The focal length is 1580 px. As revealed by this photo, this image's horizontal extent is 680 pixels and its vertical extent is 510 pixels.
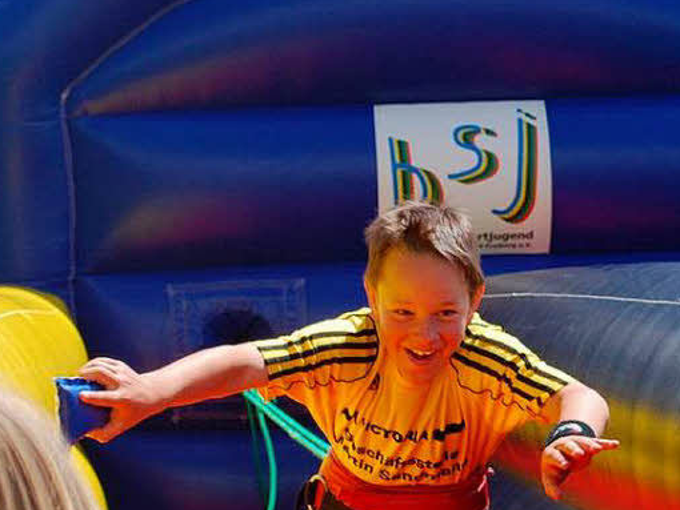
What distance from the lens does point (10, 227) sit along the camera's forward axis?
4050 millimetres

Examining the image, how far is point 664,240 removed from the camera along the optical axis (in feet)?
13.6

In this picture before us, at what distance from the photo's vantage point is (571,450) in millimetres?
2032

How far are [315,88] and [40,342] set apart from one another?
120cm

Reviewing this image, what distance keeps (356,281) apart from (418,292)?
5.90 feet

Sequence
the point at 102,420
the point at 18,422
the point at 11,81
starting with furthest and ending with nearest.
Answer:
the point at 11,81
the point at 102,420
the point at 18,422

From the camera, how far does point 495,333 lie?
247 cm

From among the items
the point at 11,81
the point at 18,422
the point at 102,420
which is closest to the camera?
the point at 18,422

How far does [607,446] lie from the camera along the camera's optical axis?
79.3 inches

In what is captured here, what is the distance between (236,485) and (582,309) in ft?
4.44

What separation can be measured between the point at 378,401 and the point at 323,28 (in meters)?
1.82

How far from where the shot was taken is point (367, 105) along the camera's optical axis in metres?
4.14

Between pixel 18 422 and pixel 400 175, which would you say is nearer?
pixel 18 422

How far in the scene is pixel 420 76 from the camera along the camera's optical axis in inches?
163

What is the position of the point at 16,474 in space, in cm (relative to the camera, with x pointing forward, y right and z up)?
(100, -20, -14)

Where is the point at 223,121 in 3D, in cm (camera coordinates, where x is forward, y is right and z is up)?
(408, -30, 34)

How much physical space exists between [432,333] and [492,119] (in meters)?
1.86

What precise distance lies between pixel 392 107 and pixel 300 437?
110 cm

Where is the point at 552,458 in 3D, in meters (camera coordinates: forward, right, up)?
(2.04, 0.28, -0.27)

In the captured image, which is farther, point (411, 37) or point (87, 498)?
point (411, 37)

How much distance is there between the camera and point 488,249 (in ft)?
13.6

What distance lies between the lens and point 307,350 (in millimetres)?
2461

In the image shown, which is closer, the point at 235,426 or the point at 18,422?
the point at 18,422
